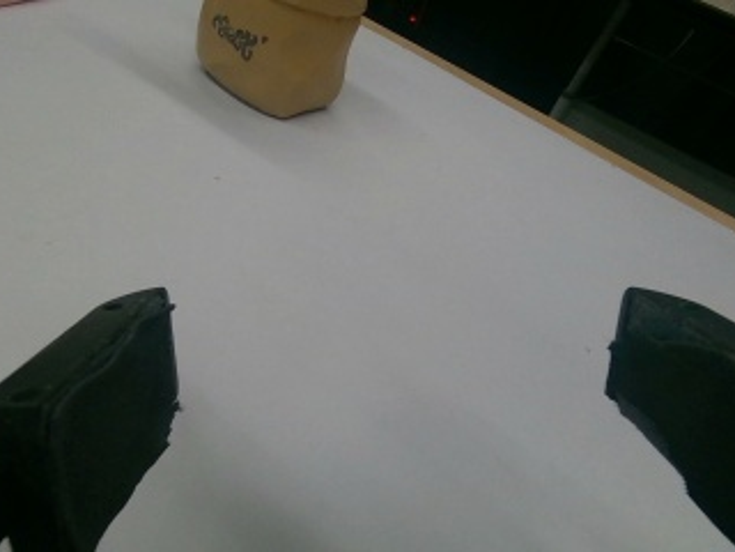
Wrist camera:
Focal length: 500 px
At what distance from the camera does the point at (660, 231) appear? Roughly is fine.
33 cm

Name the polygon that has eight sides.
an octagon

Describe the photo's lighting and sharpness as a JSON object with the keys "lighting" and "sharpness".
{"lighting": "dim", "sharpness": "slightly soft"}

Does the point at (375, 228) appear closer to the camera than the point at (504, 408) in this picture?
no

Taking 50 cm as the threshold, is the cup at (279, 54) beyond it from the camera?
no

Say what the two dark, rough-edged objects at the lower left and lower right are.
They are the fingers of a gripper.

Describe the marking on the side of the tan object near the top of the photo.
dark, curly lettering or design

